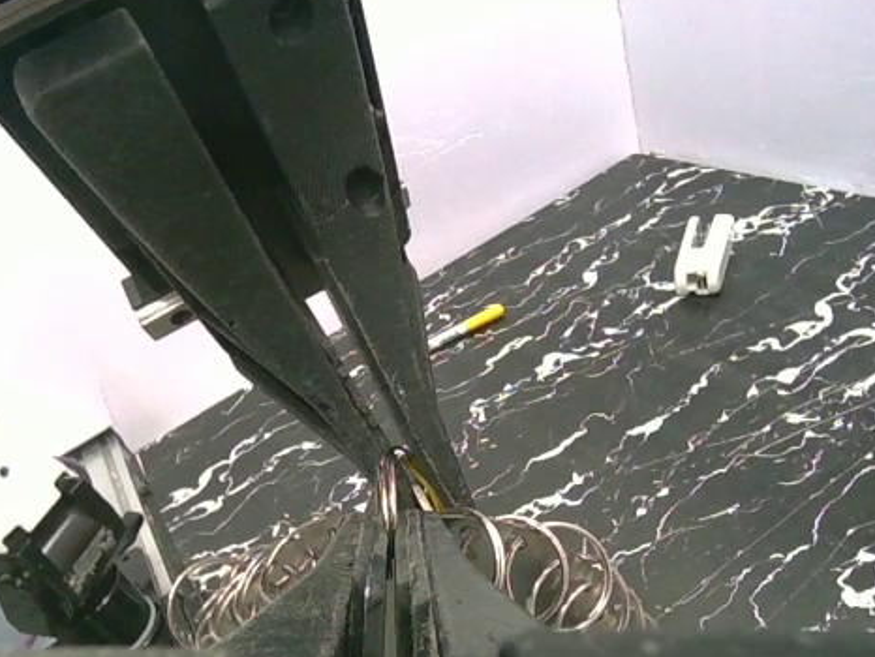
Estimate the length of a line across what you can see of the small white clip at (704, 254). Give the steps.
Actual size ≈ 4.3 cm
Edges: (681, 248), (728, 262)
Size in the image = √((728 - 681)² + (262 - 248)²) = 49 px
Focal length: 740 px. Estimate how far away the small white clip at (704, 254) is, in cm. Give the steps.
Depth = focal length · actual size / size in the image = 740 · 4.3 / 49 = 64.9 cm
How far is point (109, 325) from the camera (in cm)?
76.1
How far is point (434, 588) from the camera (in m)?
0.101
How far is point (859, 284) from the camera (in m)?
0.594
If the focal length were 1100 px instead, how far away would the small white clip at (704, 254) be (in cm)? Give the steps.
Depth = focal length · actual size / size in the image = 1100 · 4.3 / 49 = 96.5 cm
